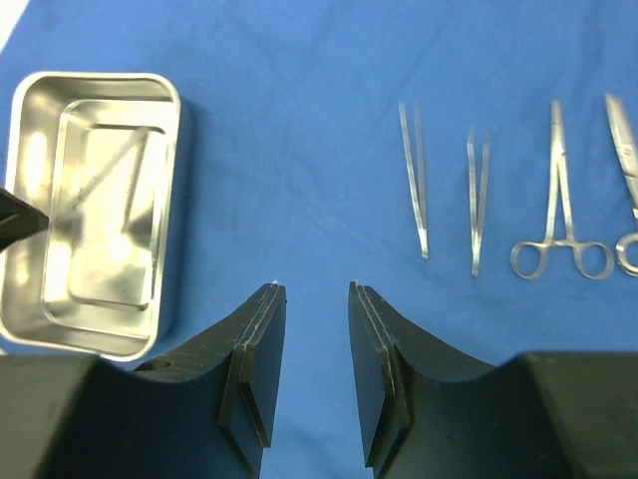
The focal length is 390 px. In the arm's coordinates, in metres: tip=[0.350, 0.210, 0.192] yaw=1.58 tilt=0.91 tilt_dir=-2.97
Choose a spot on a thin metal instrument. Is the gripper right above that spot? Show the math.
Thin metal instrument: at (559, 185)
Where the gripper would land: (355, 267)
Gap right in the image ≈ 0.159 m
Gap up in the image ≈ 0.067 m
Image right, in the arm's axes = (cos(yaw), sin(yaw)) = (cos(1.58), sin(1.58)) = (-0.009, 1.000)
Image up, in the arm's axes = (-sin(yaw), cos(yaw)) = (-1.000, -0.009)
Move = gap right × image right + gap up × image up = 0.159 × (-0.009, 1.000) + 0.067 × (-1.000, -0.009) = (-0.068, 0.158) m
Target = tip + move = (0.350, 0.210) + (-0.068, 0.158) = (0.282, 0.368) m
Length of the move = √((-0.068)² + 0.158²) = 0.172 m
Lined up (within 0.02 m)? 0.172 ≥ 0.02, so no
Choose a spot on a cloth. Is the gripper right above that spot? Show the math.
Cloth: at (293, 85)
Where the gripper would land: (355, 267)
Gap right in the image ≈ -0.055 m
Gap up in the image ≈ 0.160 m
Image right, in the arm's axes = (cos(yaw), sin(yaw)) = (cos(1.58), sin(1.58)) = (-0.009, 1.000)
Image up, in the arm's axes = (-sin(yaw), cos(yaw)) = (-1.000, -0.009)
Move = gap right × image right + gap up × image up = -0.055 × (-0.009, 1.000) + 0.160 × (-1.000, -0.009) = (-0.160, -0.056) m
Target = tip + move = (0.350, 0.210) + (-0.160, -0.056) = (0.190, 0.154) m
Length of the move = √((-0.160)² + (-0.056)²) = 0.170 m
Lined up (within 0.02 m)? 0.170 ≥ 0.02, so no
